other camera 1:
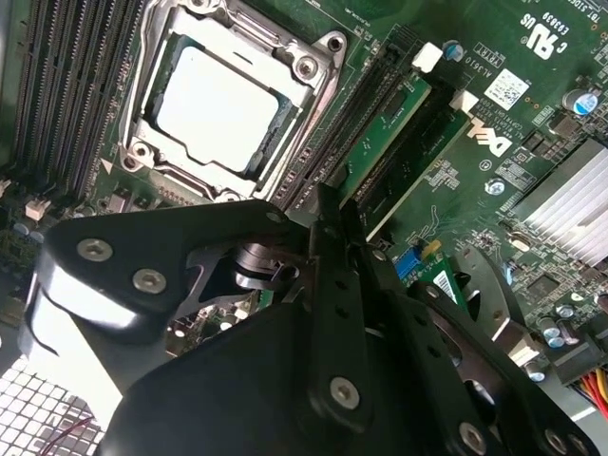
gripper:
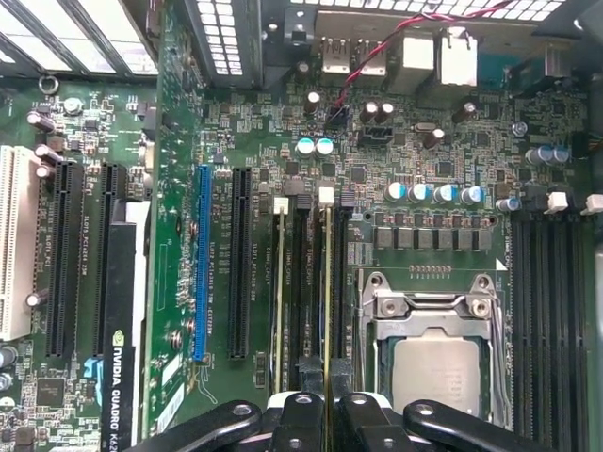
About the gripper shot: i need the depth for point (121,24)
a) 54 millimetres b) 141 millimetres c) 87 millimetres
b
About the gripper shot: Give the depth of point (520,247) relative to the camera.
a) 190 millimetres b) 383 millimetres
a
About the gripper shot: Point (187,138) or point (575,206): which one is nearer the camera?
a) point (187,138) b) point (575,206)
a
